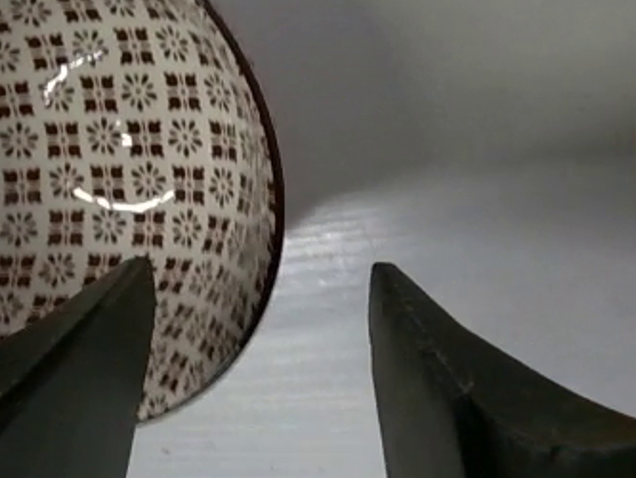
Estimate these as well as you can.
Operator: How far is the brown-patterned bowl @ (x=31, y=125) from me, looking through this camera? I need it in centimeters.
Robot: The brown-patterned bowl @ (x=31, y=125) sits about 19.4 centimeters away.
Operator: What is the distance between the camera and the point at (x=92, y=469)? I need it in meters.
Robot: 0.105 meters, roughly.
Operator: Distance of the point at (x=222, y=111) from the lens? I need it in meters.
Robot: I'd estimate 0.182 meters.
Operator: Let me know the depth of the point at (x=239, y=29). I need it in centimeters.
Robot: Approximately 18.9 centimeters.
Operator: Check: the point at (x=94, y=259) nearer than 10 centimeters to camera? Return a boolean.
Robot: false
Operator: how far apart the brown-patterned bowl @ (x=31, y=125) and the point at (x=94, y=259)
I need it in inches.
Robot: Approximately 1.5 inches.
